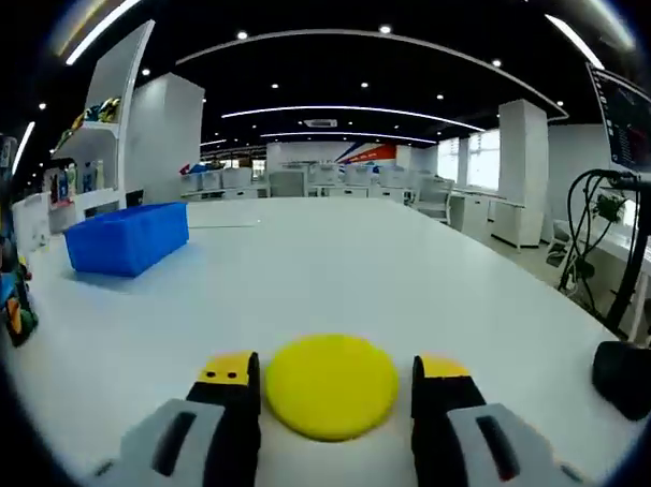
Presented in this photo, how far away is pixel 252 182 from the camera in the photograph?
2740 millimetres

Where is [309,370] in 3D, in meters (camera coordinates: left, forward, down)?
(0.008, 0.089, 0.057)

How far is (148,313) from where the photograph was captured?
0.151 meters

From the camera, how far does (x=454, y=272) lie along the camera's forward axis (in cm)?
24.0

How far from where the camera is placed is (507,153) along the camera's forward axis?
285.3cm

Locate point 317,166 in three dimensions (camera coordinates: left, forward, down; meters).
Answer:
(0.091, 2.325, -0.821)

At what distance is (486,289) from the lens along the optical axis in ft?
0.645

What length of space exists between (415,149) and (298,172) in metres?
5.030

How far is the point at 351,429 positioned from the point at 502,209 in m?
4.037

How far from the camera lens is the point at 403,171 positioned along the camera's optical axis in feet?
7.601

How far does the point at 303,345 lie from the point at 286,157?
6.772 meters

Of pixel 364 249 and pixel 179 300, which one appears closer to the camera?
pixel 179 300

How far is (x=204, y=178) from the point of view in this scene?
7.918 ft

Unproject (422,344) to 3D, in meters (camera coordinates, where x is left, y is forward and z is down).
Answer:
(-0.065, 0.131, 0.069)

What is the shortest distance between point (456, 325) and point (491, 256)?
8.79 inches

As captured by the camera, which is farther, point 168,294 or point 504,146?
point 504,146

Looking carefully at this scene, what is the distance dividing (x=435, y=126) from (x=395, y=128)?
1199mm

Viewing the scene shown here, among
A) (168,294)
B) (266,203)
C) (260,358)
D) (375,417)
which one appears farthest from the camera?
(266,203)

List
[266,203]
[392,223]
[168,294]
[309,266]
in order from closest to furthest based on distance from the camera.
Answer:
1. [168,294]
2. [309,266]
3. [392,223]
4. [266,203]

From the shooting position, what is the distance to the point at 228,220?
21.28 inches

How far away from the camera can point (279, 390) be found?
8.0cm

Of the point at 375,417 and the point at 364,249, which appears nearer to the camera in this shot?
the point at 375,417

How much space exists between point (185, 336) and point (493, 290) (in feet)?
0.959
